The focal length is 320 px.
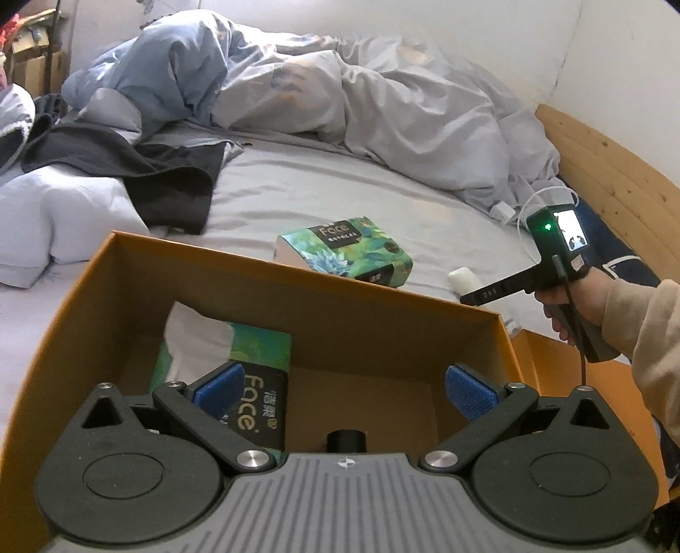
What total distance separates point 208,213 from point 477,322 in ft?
1.082

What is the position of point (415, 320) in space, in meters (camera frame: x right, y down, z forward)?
(0.045, 0.020, 0.213)

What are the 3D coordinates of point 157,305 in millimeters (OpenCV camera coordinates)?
(-134, 10, 194)

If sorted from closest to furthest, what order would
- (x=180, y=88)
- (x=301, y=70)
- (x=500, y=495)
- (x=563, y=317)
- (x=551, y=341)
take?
(x=500, y=495)
(x=563, y=317)
(x=551, y=341)
(x=180, y=88)
(x=301, y=70)

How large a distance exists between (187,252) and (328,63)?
0.705 m

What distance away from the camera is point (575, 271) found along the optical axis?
247 mm

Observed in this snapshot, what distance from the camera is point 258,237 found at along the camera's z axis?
37.4 centimetres

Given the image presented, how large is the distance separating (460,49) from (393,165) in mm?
754

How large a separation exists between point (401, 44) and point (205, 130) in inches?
25.13

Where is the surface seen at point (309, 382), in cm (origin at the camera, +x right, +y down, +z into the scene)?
(-3.2, 7.2, 24.6)

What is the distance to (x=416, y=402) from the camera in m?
0.265

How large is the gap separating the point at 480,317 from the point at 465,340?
27 mm

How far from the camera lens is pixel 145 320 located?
0.203 m

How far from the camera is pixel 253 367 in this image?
0.627ft

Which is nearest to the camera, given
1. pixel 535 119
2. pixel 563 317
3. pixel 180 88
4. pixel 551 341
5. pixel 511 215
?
pixel 563 317

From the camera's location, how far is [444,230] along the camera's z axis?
54.6cm

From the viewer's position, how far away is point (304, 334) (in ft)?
0.728

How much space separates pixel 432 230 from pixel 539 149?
1.963ft

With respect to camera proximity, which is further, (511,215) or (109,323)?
(511,215)

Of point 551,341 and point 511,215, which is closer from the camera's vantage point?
point 551,341

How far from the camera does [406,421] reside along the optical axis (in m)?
0.250

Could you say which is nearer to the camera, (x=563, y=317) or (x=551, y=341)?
(x=563, y=317)

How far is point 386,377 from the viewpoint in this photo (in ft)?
0.892
